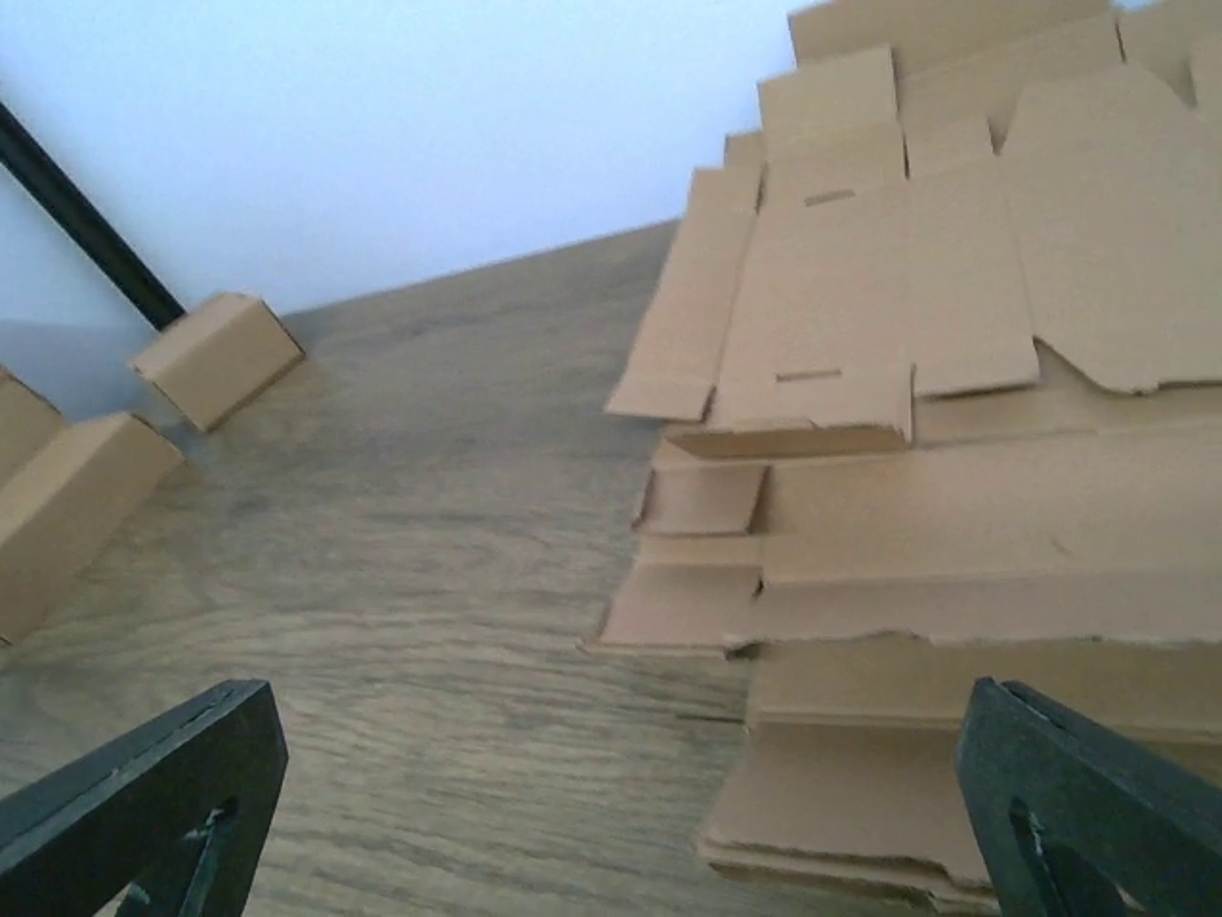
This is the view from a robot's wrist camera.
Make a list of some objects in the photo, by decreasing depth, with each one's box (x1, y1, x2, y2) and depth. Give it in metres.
- black pole: [0, 103, 185, 331]; 0.770 m
- small cardboard box: [130, 292, 304, 432]; 0.623 m
- flattened cardboard box: [0, 415, 181, 644]; 0.530 m
- flattened cardboard box: [710, 65, 1222, 447]; 0.346 m
- flattened cardboard box: [588, 424, 1222, 655]; 0.239 m
- flattened cardboard box: [748, 634, 1222, 743]; 0.235 m
- flattened cardboard box: [697, 722, 1222, 911]; 0.199 m

